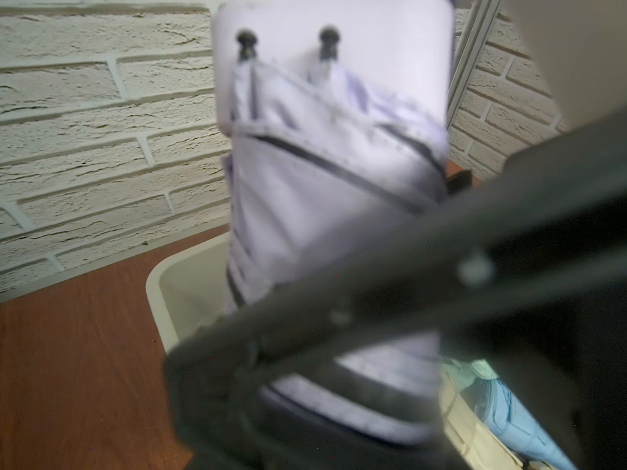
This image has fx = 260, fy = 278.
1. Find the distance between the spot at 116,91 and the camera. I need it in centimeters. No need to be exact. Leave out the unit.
36
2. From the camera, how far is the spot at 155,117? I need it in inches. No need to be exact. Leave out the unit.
16
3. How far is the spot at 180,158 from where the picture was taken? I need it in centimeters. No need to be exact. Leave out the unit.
45
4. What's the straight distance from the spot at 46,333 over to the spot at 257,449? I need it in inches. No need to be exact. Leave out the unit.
19
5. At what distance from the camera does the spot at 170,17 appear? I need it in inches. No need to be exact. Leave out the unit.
14
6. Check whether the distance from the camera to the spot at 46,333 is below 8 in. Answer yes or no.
no
